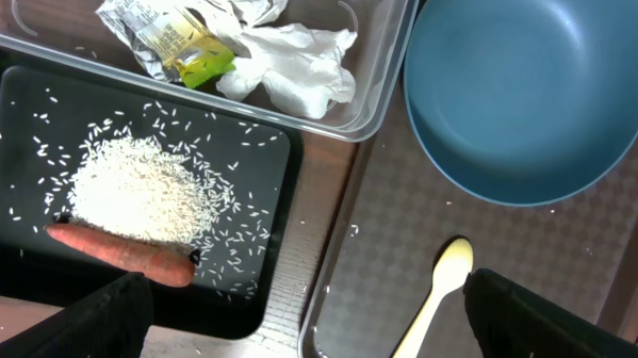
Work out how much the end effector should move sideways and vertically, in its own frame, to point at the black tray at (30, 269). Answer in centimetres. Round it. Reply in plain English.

It's 25 cm to the left and 14 cm down in the gripper's frame.

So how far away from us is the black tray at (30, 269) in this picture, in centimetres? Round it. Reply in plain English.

Close to 30 cm.

